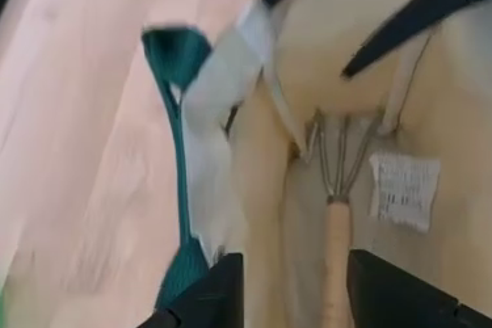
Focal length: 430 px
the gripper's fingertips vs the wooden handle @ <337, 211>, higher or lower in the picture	Lower.
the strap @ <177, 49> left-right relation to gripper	Left.
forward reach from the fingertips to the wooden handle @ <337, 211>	6.5 in.
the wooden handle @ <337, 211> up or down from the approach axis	Down.
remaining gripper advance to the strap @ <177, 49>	3.3 in.
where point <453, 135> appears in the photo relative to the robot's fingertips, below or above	Above.
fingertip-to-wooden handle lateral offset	1.8 in to the right.
